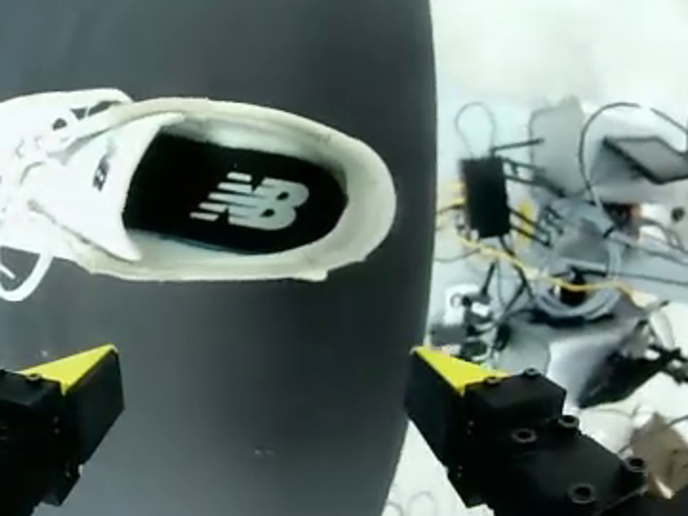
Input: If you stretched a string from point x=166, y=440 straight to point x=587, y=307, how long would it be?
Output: 97.3 cm
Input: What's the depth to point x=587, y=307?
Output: 88.3 cm
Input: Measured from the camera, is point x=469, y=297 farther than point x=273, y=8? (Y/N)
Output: Y
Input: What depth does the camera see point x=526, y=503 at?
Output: 5.3 cm
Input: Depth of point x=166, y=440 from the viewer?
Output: 26.1 cm
